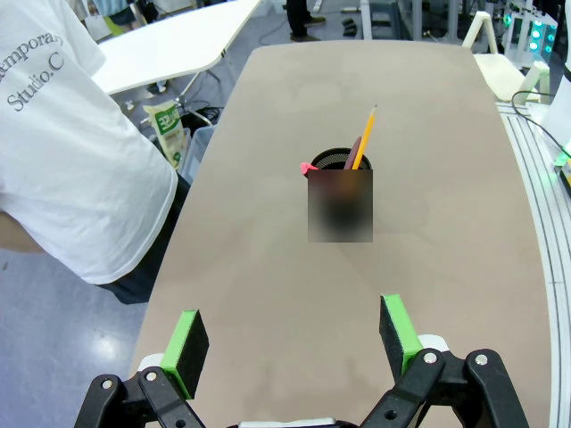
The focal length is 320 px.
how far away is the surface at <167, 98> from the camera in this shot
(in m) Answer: Somewhere near 2.576m.
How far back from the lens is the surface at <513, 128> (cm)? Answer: 68.8cm, roughly.
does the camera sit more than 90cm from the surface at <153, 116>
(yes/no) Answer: Yes
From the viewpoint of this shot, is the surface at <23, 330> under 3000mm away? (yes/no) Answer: Yes
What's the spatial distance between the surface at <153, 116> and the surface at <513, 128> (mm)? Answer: The distance is about 1704mm.
